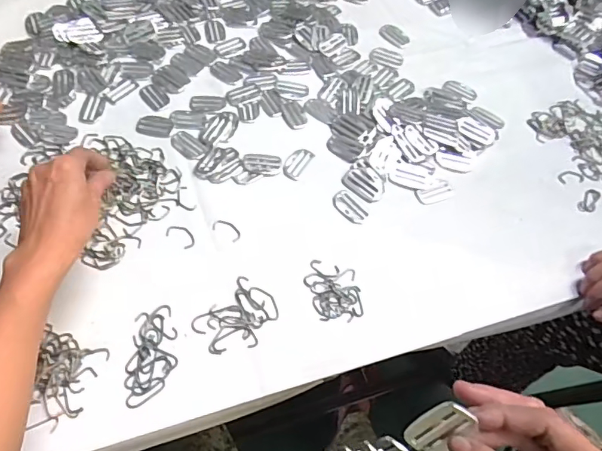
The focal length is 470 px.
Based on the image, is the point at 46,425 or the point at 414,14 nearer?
the point at 46,425

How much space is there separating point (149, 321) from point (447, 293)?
0.317 metres

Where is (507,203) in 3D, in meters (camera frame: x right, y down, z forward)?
(0.250, -0.027, 0.598)

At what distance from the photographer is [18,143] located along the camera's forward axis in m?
0.542

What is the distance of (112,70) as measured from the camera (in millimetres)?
612

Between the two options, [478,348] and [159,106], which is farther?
[478,348]

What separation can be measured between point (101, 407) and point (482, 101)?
1.973 ft

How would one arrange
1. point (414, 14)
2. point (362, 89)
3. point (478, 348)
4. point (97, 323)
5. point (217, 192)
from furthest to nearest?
point (478, 348) > point (414, 14) > point (362, 89) > point (217, 192) > point (97, 323)

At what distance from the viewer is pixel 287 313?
0.486m

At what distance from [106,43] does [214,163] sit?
248mm

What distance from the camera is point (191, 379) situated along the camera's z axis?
17.47 inches

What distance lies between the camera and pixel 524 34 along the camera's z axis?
0.746 meters

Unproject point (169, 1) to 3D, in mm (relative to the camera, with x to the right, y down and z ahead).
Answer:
(-193, -327, 678)

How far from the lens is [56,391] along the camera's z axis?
41.8cm

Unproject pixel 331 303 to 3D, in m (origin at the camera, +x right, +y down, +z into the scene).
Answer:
(0.031, 0.082, 0.498)

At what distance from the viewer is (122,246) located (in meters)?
0.499

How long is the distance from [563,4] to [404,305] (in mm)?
564

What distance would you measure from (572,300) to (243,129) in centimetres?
42.6

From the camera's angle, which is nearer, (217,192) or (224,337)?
(224,337)

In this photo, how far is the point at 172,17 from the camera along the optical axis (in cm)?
66.8

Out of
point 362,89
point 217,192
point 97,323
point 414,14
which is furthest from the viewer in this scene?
point 414,14

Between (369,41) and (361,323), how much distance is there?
0.425 metres

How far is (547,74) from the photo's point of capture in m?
0.714
